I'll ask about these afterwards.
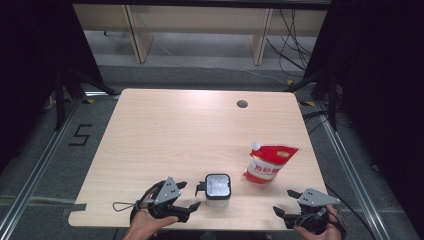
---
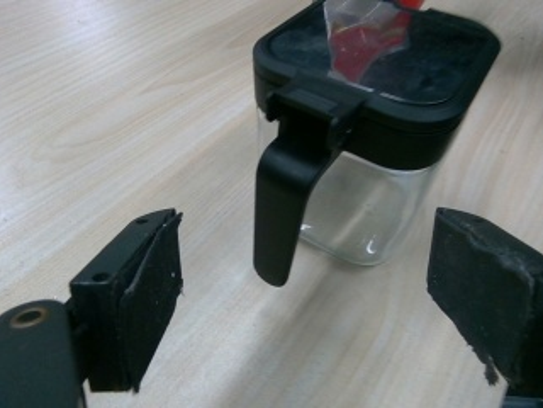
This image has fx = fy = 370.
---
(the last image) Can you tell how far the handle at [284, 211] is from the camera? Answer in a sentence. By my estimate, the handle at [284, 211] is 117 millimeters from the camera.
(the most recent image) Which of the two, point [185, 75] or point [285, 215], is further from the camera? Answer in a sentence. For point [185, 75] versus point [285, 215], the deeper object is point [185, 75].
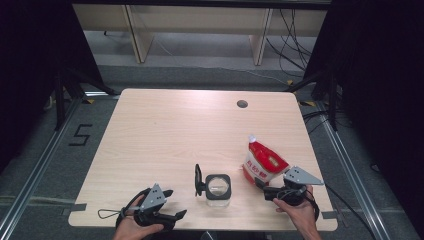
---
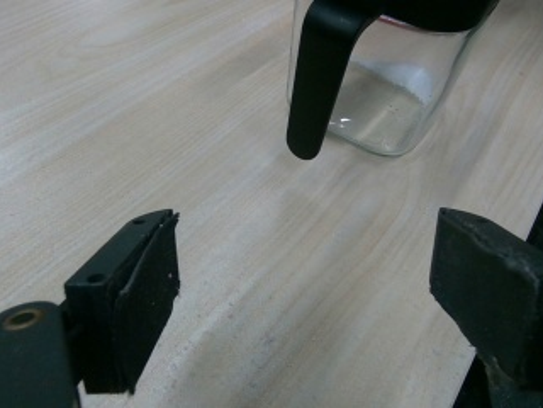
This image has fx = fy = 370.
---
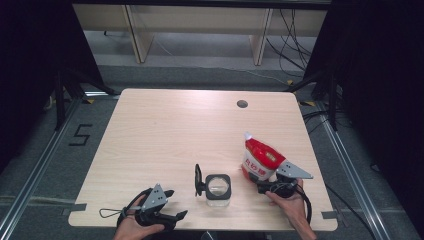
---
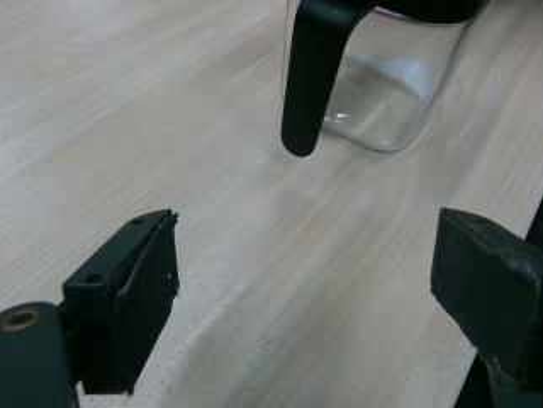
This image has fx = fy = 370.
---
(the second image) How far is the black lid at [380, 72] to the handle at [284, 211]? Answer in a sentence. Measured in 3D, the distance from the black lid at [380, 72] to the handle at [284, 211] is 56 millimeters.
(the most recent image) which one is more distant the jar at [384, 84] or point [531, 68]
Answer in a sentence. As for the jar at [384, 84] and point [531, 68], the farther away is point [531, 68].
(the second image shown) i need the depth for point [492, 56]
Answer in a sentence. The camera's distance to point [492, 56] comes out to 126 millimeters.
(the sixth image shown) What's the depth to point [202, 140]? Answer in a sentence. The depth of point [202, 140] is 180 millimeters.
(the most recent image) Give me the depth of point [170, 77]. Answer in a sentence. The photo places point [170, 77] at a depth of 207 millimeters.
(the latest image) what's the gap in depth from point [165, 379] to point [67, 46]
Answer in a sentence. Point [67, 46] is farther from the camera than point [165, 379] by 101 millimeters.
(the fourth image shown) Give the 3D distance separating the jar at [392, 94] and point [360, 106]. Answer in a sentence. Measured point to point, the jar at [392, 94] and point [360, 106] are 17 millimeters apart.
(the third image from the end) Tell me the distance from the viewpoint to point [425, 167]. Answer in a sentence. The photo places point [425, 167] at a depth of 180 millimeters.
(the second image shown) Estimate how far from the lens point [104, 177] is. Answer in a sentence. In camera coordinates, point [104, 177] has a depth of 209 millimeters.
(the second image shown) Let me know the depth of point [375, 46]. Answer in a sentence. Point [375, 46] appears at a camera distance of 130 millimeters.
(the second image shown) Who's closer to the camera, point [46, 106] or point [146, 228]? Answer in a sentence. Weighing point [46, 106] against point [146, 228] for camera distance, the nearer is point [146, 228].
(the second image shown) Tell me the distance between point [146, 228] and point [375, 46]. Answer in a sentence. Point [146, 228] and point [375, 46] sit about 100 millimeters from each other.
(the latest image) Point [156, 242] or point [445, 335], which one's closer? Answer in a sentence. Looking at point [445, 335] and point [156, 242], what sits nearer the lens is point [156, 242].
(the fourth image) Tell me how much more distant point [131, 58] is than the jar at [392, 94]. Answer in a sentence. Point [131, 58] is more remote from the camera than the jar at [392, 94] by 64 millimeters.
